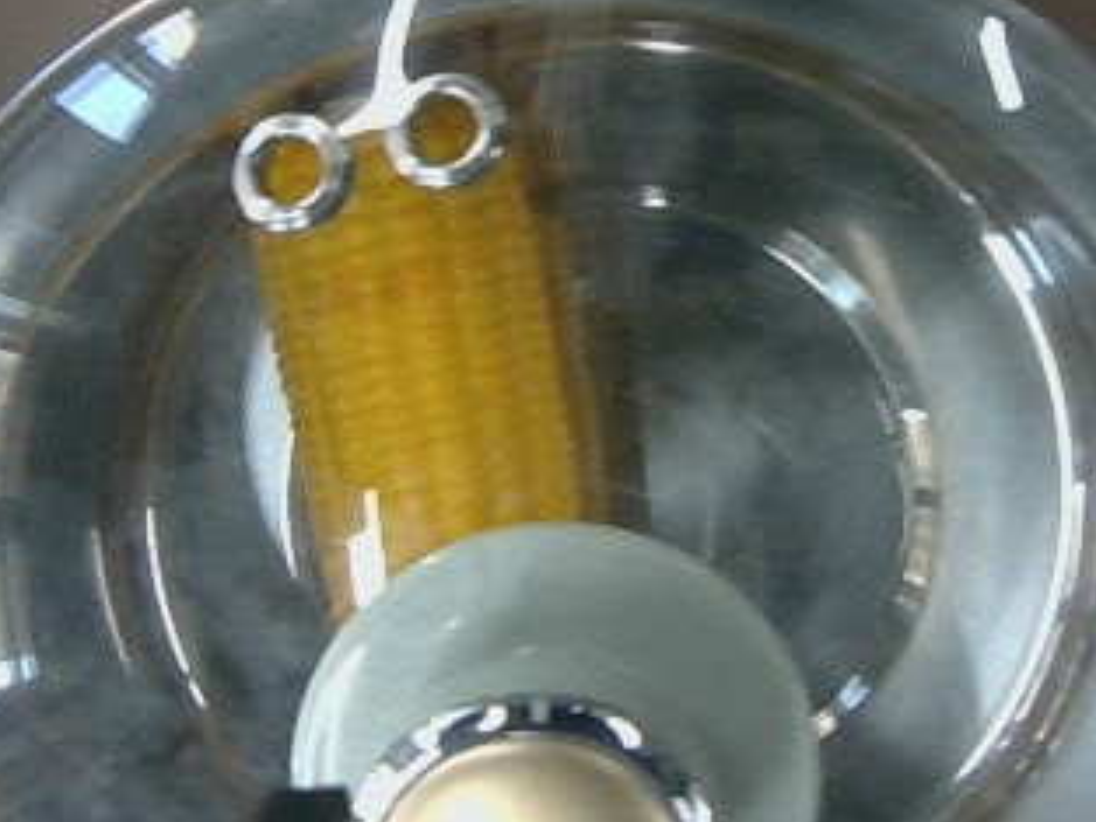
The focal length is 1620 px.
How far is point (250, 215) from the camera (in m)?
0.253
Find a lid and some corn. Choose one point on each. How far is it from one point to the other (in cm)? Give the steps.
Lid: pixel (898, 327), depth ≈ 30.7 cm
Corn: pixel (421, 309), depth ≈ 26.3 cm
Gap in the image plane ≈ 8.2 cm
Depth gap = 30.7 − 26.3 = 4.4 cm
Total distance = √(gap in the image plane² + depth gap²) = √(8.2² + 4.4²) = 9.3 cm
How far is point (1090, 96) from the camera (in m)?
0.227
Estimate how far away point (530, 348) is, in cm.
27.0
